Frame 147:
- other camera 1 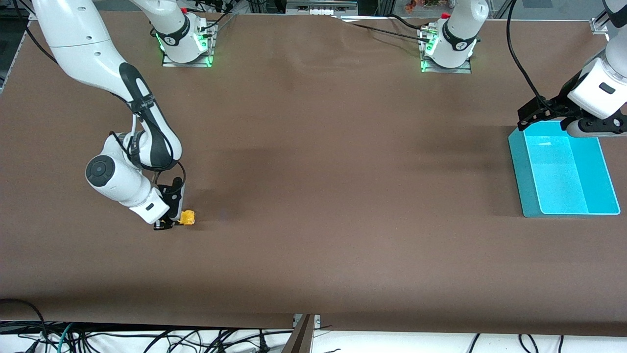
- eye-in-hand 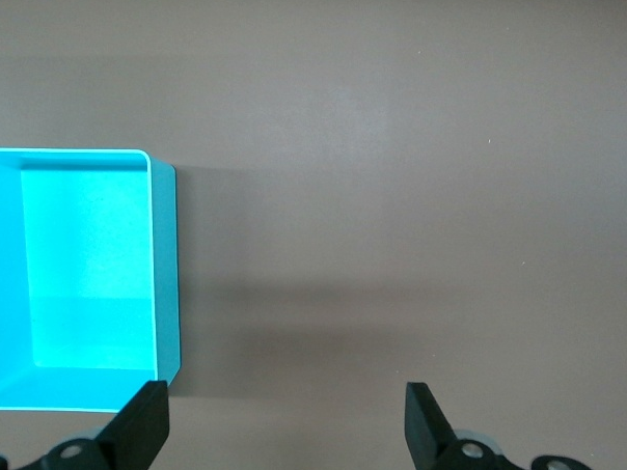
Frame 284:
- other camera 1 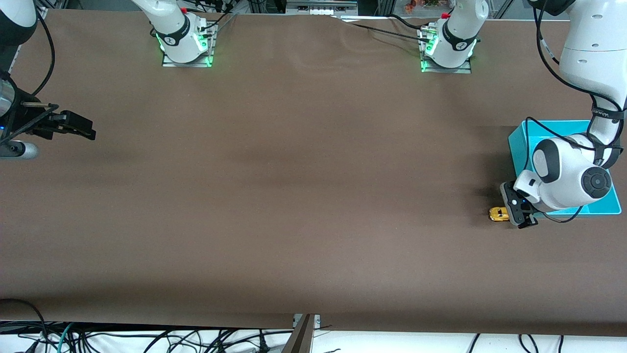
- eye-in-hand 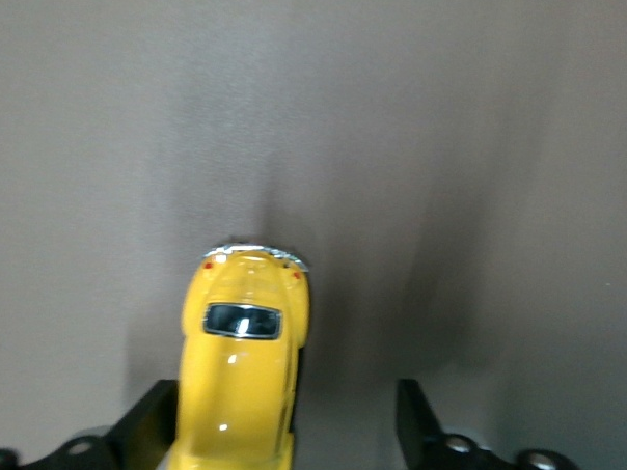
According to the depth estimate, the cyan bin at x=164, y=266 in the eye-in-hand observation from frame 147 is 513 millimeters from the camera.
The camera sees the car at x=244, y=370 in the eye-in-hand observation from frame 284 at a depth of 131 millimeters.
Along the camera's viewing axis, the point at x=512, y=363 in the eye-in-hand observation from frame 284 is 173 millimeters out.
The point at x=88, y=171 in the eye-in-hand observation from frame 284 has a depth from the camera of 155 millimeters.
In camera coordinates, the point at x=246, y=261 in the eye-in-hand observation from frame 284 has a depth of 143 millimeters.
